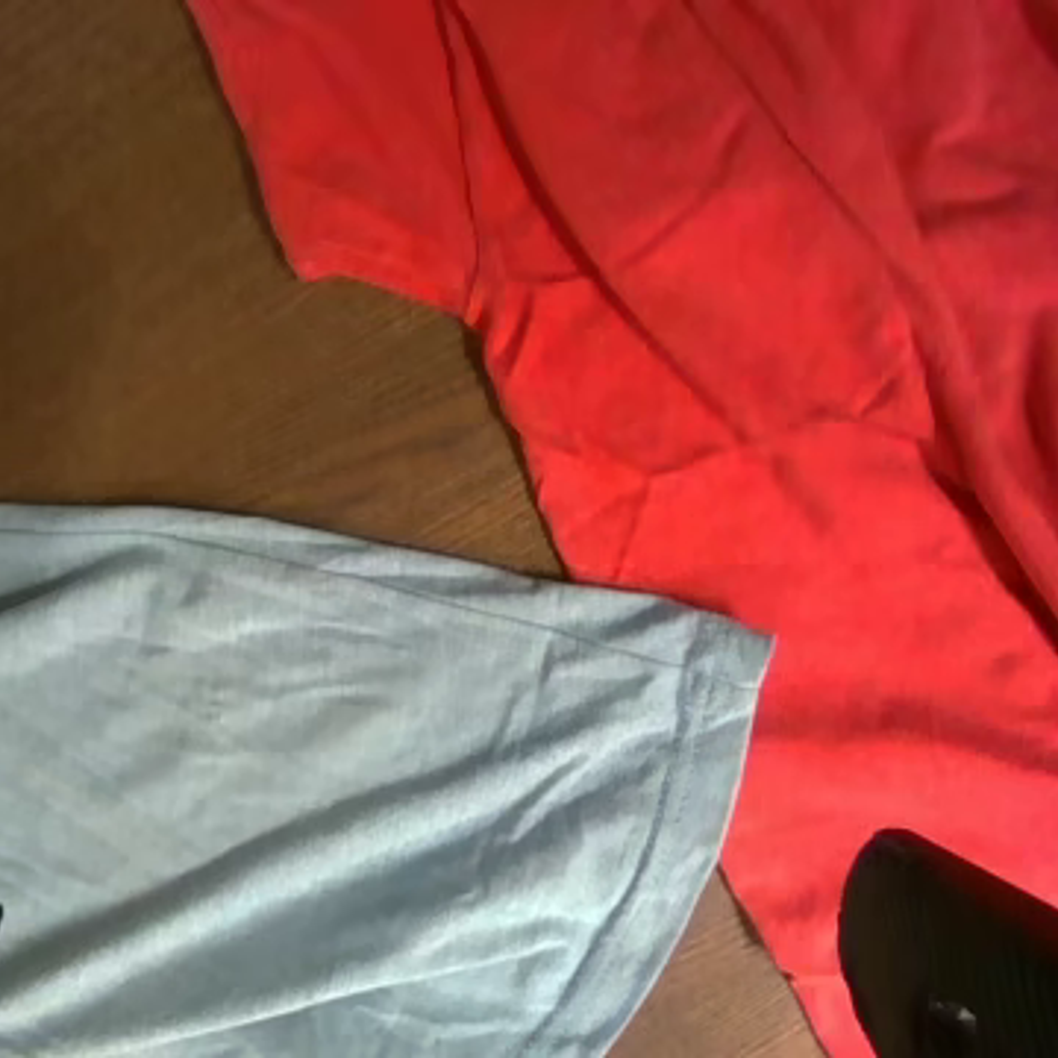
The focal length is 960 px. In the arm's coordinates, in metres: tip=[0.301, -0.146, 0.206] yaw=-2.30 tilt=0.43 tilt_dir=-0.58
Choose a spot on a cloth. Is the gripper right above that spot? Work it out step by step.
Cloth: pixel (891, 263)
Going straight down, the gripper lands at: (449, 632)
Offset right in the picture ≈ 0.132 m
Offset up in the picture ≈ 0.114 m
Picture right, in the arm's axes = (cos(yaw), sin(yaw)) = (cos(-2.30), sin(-2.30)) = (-0.666, -0.746)
Picture up, in the arm's axes = (-sin(yaw), cos(yaw)) = (0.746, -0.666)
Move = offset right × picture right + offset up × picture up = 0.132 × (-0.666, -0.746) + 0.114 × (0.746, -0.666) = (-0.003, -0.174) m
Target = tip + move = (0.301, -0.146) + (-0.003, -0.174) = (0.298, -0.320) m
Length of the move = √((-0.003)² + (-0.174)²) = 0.174 m
Lined up (within 0.02 m)? 0.174 ≥ 0.02, so no
